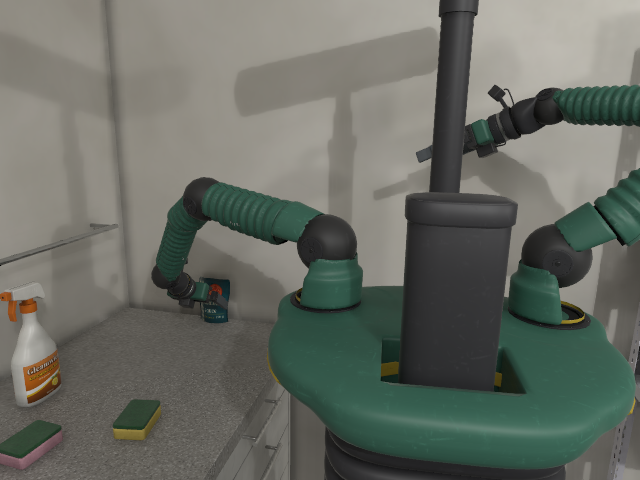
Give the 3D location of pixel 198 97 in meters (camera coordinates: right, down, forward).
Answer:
(-0.360, -0.422, 1.426)

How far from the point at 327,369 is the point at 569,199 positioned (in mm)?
928

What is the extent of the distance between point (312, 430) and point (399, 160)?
924mm

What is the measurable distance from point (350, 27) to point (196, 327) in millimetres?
975

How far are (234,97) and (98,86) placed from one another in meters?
0.409

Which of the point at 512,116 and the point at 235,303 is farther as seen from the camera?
the point at 235,303

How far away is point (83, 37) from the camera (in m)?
1.351

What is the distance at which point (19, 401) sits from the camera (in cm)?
104.7

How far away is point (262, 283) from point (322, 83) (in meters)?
0.628

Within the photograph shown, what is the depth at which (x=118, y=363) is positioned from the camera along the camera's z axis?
1.254 metres

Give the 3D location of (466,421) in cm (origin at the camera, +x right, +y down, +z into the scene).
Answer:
(16.8, 20.8, 55.1)

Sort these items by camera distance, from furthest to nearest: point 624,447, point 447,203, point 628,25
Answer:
point 624,447
point 628,25
point 447,203

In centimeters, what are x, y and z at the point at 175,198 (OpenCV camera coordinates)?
(-45.6, -13.1, 151.9)

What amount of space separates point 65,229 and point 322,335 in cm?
93.7

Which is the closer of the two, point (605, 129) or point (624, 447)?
point (605, 129)

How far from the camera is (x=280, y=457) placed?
58.92 inches

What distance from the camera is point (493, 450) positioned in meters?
0.546

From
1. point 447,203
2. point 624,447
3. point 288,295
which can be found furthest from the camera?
point 624,447

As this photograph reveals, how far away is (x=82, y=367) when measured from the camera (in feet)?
4.039

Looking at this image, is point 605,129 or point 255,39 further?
point 255,39

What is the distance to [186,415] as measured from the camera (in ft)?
3.407

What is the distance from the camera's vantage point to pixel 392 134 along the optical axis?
1.323 meters

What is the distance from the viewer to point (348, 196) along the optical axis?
1391 mm
